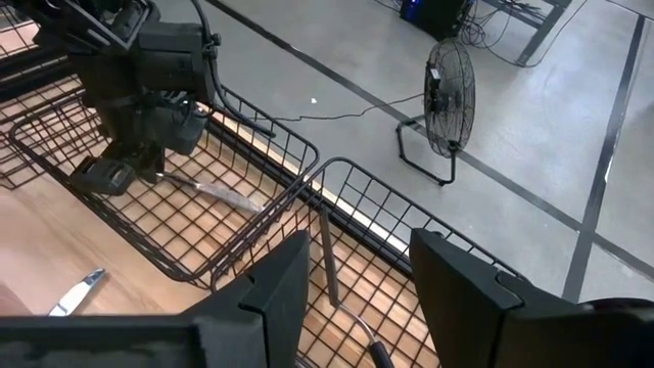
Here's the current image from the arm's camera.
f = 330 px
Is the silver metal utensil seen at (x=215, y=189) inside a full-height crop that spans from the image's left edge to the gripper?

yes

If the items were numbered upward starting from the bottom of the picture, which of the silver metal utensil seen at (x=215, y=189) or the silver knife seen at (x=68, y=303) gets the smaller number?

the silver knife

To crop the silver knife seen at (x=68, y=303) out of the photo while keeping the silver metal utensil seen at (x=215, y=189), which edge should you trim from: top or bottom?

bottom

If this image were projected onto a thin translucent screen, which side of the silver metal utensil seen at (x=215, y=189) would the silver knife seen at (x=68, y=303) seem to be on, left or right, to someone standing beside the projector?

left

